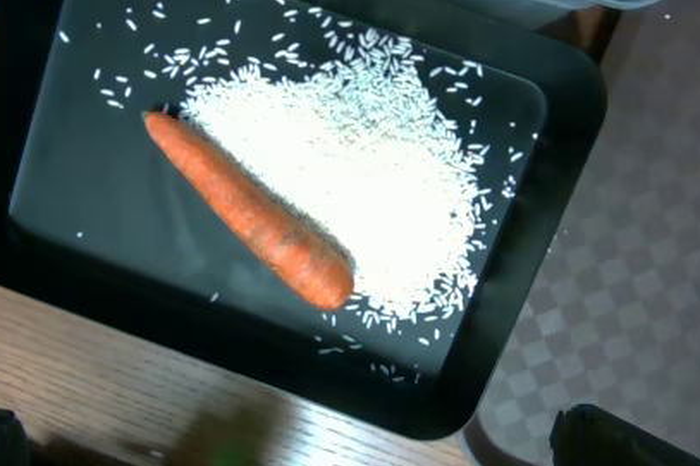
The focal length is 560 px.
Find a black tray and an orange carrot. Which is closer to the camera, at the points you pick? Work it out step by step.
Black tray: pixel (59, 233), depth ≈ 30.3 cm
Orange carrot: pixel (303, 258), depth ≈ 26.7 cm
Depths: 26.7 < 30.3
Closer to the camera: orange carrot
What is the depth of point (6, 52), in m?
0.265
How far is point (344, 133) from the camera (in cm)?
27.9
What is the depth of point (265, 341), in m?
0.299
